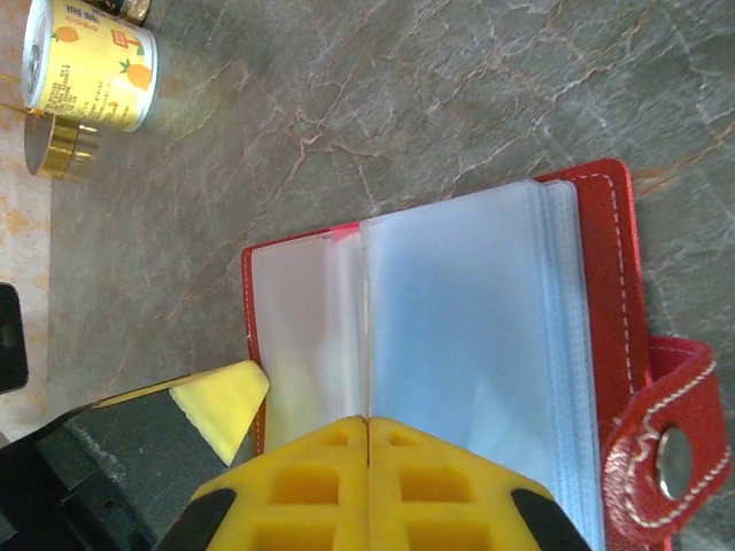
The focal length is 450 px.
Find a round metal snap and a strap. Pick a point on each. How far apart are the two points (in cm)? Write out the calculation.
Round metal snap: pixel (674, 462), depth ≈ 9.1 cm
Strap: pixel (680, 398), depth ≈ 9.1 cm
Gap in the image plane ≈ 1.3 cm
Depth gap = 9.1 - 9.1 = 0.0 cm
Straight-line distance = sqrt(gap in the image plane^2 + depth gap^2) = sqrt(1.3^2 + 0.0^2) = 1.3 cm
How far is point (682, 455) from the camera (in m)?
0.091
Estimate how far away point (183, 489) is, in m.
0.157
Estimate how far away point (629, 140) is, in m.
0.106
